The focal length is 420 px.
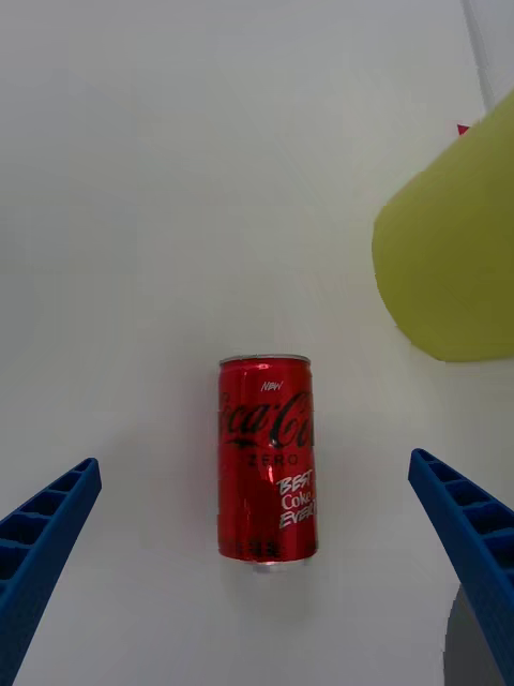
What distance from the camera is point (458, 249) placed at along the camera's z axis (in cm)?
25.3

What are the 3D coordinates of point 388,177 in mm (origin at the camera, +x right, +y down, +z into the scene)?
(112, -141, 353)

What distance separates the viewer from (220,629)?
226 mm

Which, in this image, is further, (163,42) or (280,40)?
(280,40)

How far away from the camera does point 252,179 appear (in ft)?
0.97

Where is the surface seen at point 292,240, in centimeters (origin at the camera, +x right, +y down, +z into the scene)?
(2.7, -7.4, 29.9)

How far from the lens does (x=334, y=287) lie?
1.004ft

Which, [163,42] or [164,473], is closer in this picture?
[164,473]

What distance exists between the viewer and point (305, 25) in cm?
34.8

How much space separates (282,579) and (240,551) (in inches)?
2.61

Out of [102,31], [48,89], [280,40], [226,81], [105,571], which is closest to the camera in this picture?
[105,571]

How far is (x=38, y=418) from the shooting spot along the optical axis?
211mm

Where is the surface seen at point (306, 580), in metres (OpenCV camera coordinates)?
(0.031, 0.143, 0.252)

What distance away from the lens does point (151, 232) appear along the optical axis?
0.26 m

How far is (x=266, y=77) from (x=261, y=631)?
1.235 ft

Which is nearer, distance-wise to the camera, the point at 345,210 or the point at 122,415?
the point at 122,415

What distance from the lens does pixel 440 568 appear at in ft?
0.96

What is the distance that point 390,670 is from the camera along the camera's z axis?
0.26 metres

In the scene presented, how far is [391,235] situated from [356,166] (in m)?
0.07

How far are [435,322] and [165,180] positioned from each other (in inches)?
8.16

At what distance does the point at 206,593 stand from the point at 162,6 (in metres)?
0.38

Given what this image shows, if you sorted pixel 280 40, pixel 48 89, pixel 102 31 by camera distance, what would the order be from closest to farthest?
pixel 48 89 → pixel 102 31 → pixel 280 40

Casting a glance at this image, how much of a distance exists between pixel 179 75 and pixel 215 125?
42 mm
